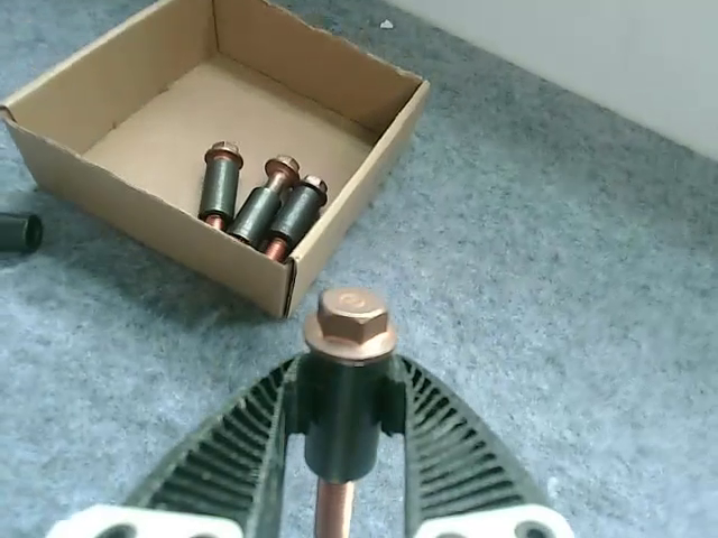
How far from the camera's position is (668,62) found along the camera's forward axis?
0.367m

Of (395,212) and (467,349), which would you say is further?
(395,212)

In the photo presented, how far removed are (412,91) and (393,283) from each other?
116 mm

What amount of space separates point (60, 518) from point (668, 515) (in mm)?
265

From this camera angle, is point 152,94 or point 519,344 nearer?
point 519,344

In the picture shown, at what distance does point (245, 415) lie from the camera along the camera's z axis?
0.096 meters

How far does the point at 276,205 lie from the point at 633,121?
1.007 feet

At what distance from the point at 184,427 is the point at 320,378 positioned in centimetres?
13.6

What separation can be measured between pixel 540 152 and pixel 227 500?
34.0 cm

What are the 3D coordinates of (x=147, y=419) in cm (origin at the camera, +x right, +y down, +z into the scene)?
(-9.4, 6.4, 21.4)

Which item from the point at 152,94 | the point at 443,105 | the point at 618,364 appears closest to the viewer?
the point at 618,364

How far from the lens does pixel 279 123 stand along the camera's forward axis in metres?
0.320

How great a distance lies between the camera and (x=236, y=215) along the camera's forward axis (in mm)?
276

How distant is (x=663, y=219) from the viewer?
1.155 ft

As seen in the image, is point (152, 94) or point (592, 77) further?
point (592, 77)

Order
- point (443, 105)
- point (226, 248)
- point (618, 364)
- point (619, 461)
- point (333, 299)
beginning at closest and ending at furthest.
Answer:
point (333, 299) < point (226, 248) < point (619, 461) < point (618, 364) < point (443, 105)

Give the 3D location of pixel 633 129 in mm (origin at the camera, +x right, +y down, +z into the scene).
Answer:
(207, -111, 402)

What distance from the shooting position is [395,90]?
0.305m

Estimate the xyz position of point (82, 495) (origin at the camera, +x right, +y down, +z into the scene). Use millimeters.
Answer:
(-111, 87, 195)

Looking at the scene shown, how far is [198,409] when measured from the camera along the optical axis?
0.723ft

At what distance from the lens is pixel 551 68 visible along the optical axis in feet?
1.337

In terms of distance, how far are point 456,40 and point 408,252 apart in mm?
223

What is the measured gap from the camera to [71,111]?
0.834 ft
